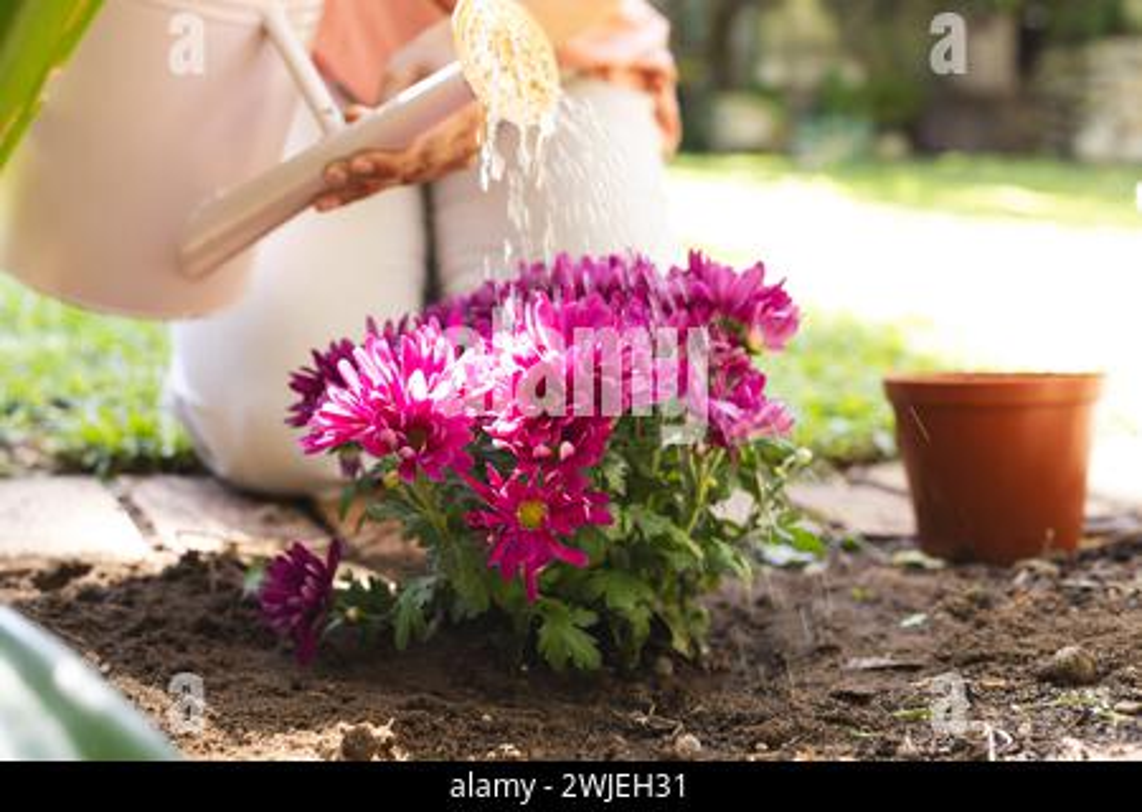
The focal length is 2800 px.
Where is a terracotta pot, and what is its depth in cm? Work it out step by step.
Location: (996, 460)
Endpoints: (886, 389), (1082, 516)
Size in pixels = sqrt((1082 - 886)^2 + (516 - 389)^2) = 234 px
Real size ≈ 15.8 cm
Distance from the camera = focal length * real size / size in pixels = 2800 * 15.8 / 234 = 189.1 cm
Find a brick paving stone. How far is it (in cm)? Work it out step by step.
Location: (214, 516)
Endpoints: (125, 498), (328, 534)
Size in pixels = sqrt((328 - 125)^2 + (534 - 498)^2) = 206 px
Real size ≈ 14.9 cm
Distance from the camera = focal length * real size / size in pixels = 2800 * 14.9 / 206 = 202.5 cm
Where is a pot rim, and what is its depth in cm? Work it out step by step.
Location: (993, 389)
Endpoints: (884, 386), (1102, 386)
Size in pixels = 1102 - 884 = 218 px
Real size ≈ 14.6 cm
Distance from the camera = focal length * real size / size in pixels = 2800 * 14.6 / 218 = 187.5 cm
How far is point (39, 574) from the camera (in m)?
1.784
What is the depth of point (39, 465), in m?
2.151
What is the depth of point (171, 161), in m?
1.781
